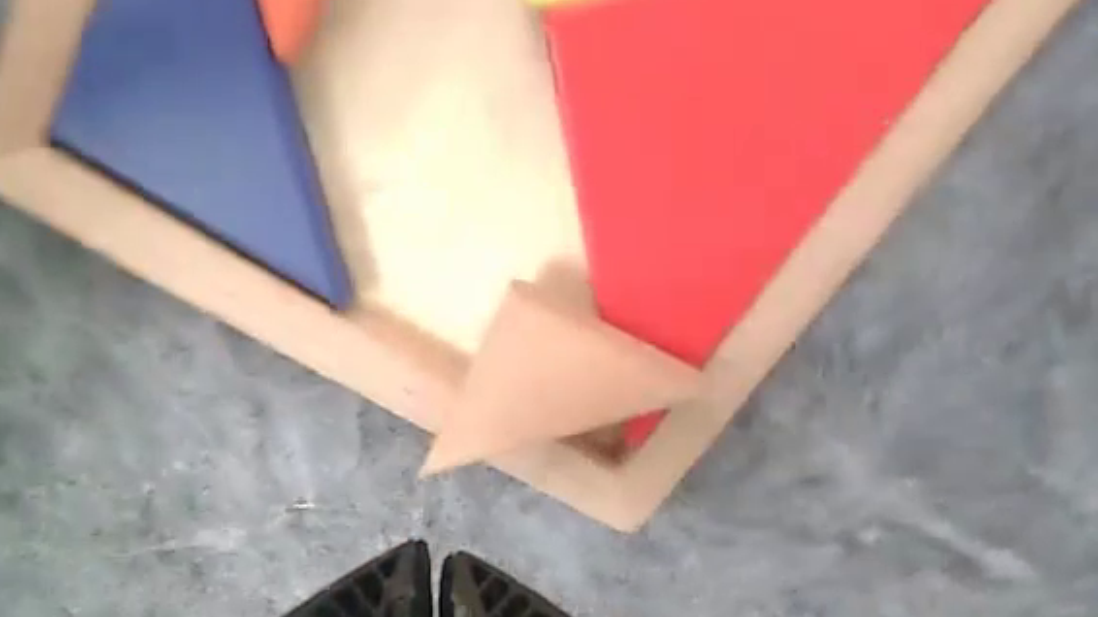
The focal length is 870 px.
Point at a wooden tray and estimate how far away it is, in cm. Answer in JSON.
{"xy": [427, 86], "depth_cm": 13.1}
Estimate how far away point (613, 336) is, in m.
0.137
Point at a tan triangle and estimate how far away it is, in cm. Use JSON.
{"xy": [555, 375], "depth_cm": 13.8}
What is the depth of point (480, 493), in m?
0.165
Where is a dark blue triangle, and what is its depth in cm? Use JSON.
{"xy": [181, 105], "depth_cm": 12.6}
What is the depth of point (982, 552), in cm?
16.8
